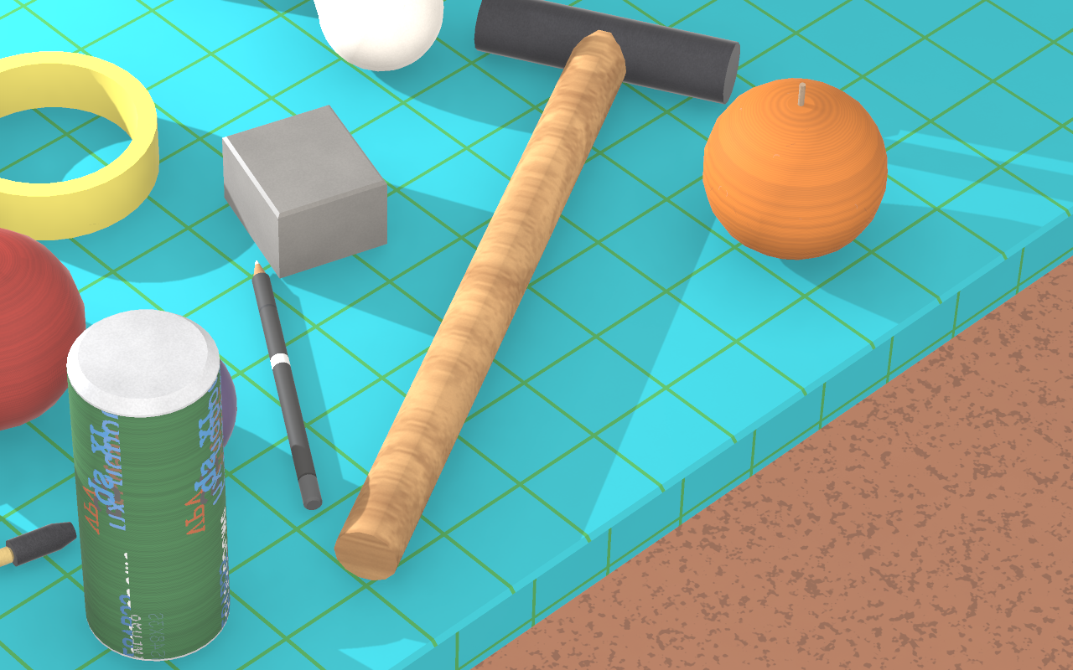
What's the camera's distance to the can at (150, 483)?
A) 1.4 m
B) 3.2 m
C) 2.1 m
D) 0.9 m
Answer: A
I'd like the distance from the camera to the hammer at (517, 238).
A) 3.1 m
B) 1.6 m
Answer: B
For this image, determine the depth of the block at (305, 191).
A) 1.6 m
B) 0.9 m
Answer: A
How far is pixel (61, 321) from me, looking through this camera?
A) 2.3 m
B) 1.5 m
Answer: B
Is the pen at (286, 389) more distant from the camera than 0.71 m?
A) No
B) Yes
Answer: B
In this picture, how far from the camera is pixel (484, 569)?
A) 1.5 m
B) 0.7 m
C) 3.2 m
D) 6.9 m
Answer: A
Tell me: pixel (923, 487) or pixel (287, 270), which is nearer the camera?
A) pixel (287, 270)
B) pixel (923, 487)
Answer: A
